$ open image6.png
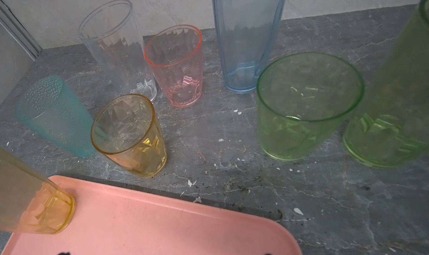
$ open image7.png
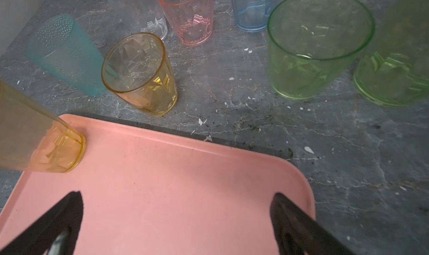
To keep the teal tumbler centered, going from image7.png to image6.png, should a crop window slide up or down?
Down.
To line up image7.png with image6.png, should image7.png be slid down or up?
Down.
